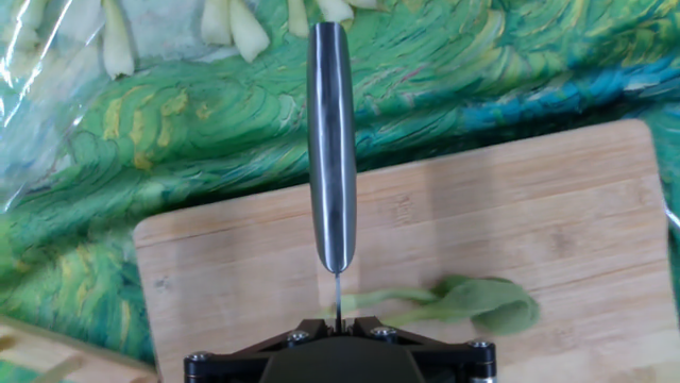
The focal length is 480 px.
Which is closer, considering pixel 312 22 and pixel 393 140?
pixel 393 140

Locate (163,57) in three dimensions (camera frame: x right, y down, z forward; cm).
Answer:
(-12.1, -9.4, 32.3)

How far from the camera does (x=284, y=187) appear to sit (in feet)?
0.999

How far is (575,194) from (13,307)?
0.372 m

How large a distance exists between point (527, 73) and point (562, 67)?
24mm

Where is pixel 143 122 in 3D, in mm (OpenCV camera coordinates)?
(-133, -50, 320)

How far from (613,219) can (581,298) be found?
2.11 inches

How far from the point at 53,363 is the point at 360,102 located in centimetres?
25.7

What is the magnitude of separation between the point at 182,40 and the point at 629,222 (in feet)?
1.030

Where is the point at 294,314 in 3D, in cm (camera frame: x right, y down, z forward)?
(-3.1, 7.3, 30.2)

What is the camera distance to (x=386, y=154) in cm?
30.3

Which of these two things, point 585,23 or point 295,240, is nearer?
point 295,240

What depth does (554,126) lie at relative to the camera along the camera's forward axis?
1.030 feet

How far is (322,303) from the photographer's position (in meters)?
0.301

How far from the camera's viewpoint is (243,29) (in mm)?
322

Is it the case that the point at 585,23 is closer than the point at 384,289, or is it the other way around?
the point at 384,289

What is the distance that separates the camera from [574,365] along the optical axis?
30.5 cm

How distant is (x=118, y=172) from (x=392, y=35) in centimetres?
20.2

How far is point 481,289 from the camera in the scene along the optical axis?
0.300m

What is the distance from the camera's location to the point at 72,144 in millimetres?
318

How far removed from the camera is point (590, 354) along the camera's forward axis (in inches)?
12.01
